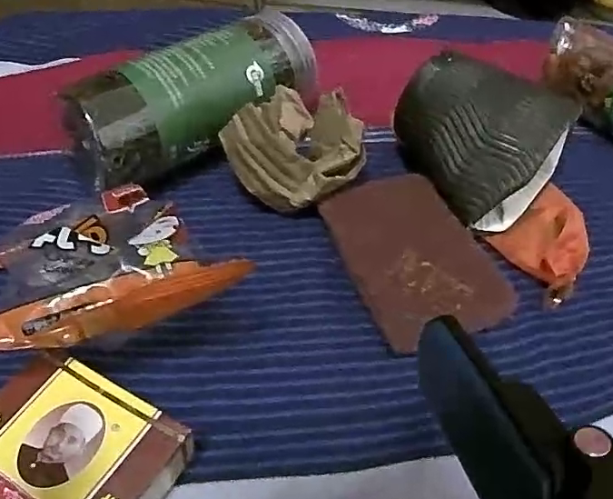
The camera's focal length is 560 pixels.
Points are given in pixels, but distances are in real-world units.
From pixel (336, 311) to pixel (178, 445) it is 86 mm.
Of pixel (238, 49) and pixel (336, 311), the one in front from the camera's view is pixel (336, 311).
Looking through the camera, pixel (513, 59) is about 358 mm away.
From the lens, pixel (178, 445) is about 156 mm away.
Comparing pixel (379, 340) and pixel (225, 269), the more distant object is pixel (379, 340).
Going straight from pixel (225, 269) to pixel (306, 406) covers 60 mm.
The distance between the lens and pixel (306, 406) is 191 mm.
